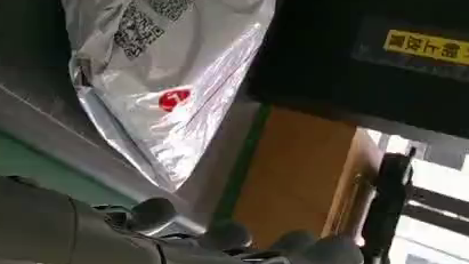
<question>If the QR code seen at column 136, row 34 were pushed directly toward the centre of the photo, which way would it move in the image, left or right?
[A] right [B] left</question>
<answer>A</answer>
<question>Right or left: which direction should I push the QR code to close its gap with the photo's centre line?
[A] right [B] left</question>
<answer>A</answer>
